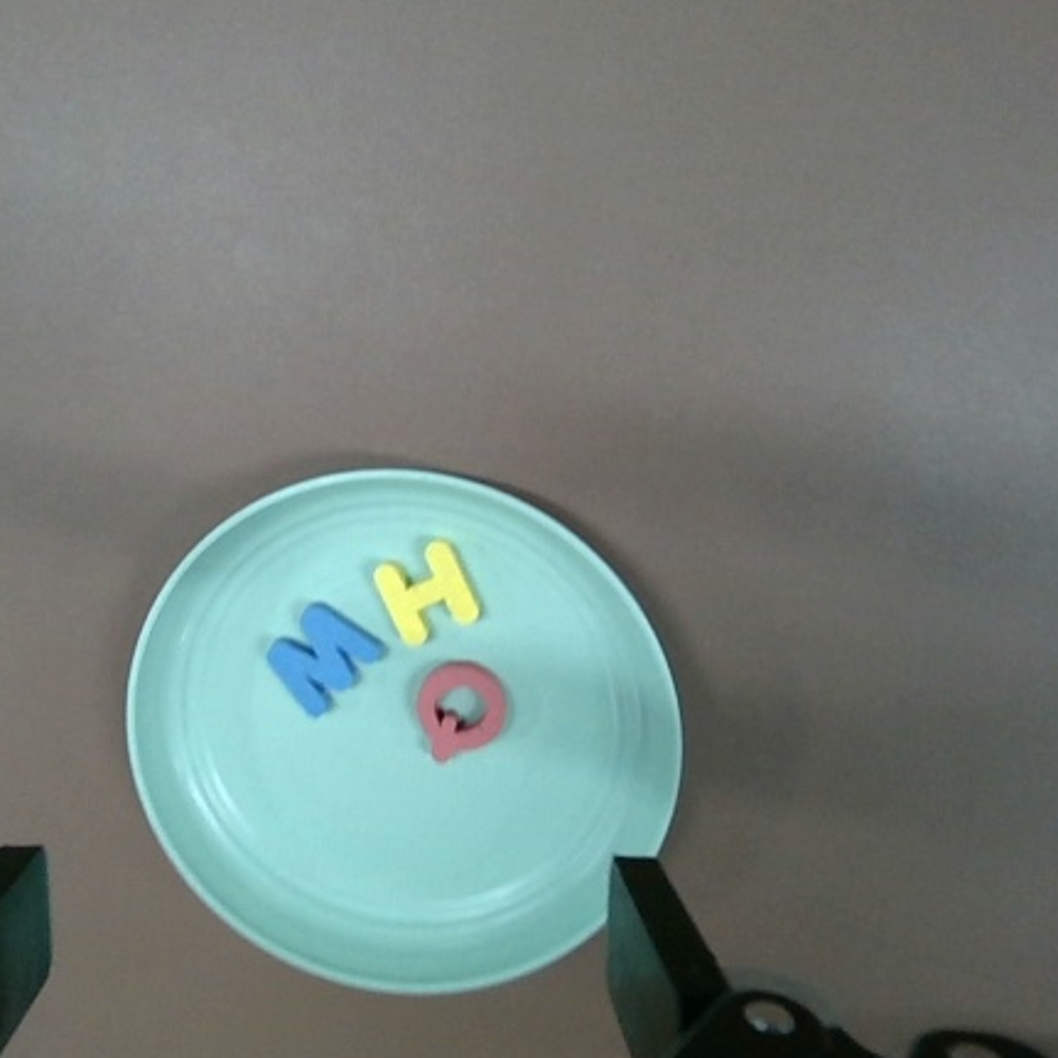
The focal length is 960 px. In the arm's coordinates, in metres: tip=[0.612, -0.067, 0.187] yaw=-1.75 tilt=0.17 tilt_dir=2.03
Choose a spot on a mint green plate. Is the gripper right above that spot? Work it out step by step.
Mint green plate: pixel (379, 865)
Spot straight below the gripper: (430, 619)
Gap right in the image ≈ -0.022 m
Gap up in the image ≈ -0.102 m
Image right, in the arm's axes = (cos(yaw), sin(yaw)) = (cos(-1.75), sin(-1.75)) = (-0.178, -0.984)
Image up, in the arm's axes = (-sin(yaw), cos(yaw)) = (0.984, -0.178)
Move = gap right × image right + gap up × image up = -0.022 × (-0.178, -0.984) + (-0.102) × (0.984, -0.178) = (-0.096, 0.040) m
Target = tip + move = (0.612, -0.067) + (-0.096, 0.040) = (0.516, -0.027) m
Distance to move = √((-0.096)² + 0.040²) = 0.104 m
Lined up (within 0.02 m)? 0.104 ≥ 0.02, so no
